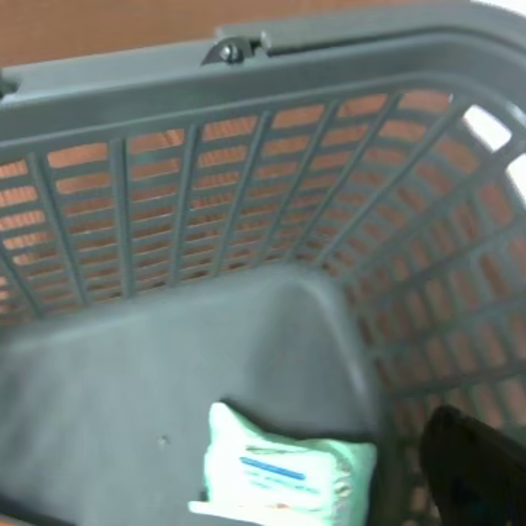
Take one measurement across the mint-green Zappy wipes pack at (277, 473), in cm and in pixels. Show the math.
Physical size ≈ 12.3 cm
Opposite edges: (205, 457), (368, 493)
Size in pixels = √((368 − 205)² + (493 − 457)²) = 167 px
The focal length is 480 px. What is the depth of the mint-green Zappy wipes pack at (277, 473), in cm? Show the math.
Depth = focal length × physical size / size in pixels = 480 × 12.3 / 167 = 35.4 cm
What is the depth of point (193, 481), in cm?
36.0
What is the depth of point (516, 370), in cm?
27.1
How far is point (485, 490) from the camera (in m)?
0.08
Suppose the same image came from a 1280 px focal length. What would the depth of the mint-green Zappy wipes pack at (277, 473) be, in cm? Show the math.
Depth = focal length × physical size / size in pixels = 1280 × 12.3 / 167 = 94.3 cm
